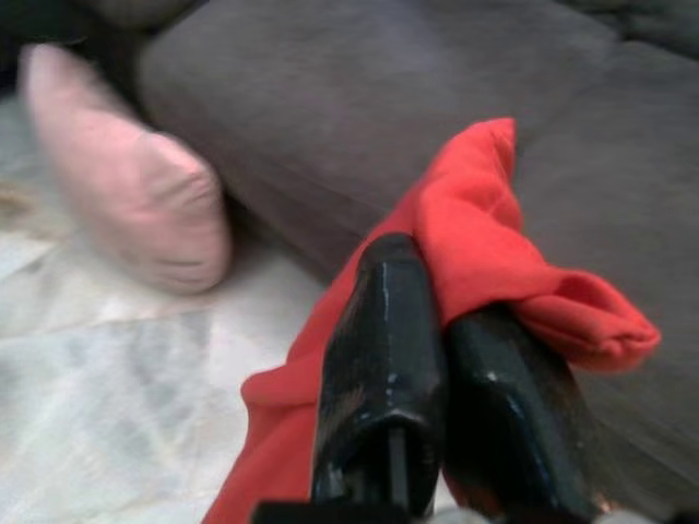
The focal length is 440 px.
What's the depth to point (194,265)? About 73.0 cm
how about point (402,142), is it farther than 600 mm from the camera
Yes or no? No
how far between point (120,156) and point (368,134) About 38.5 cm
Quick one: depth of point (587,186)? About 45.8 cm
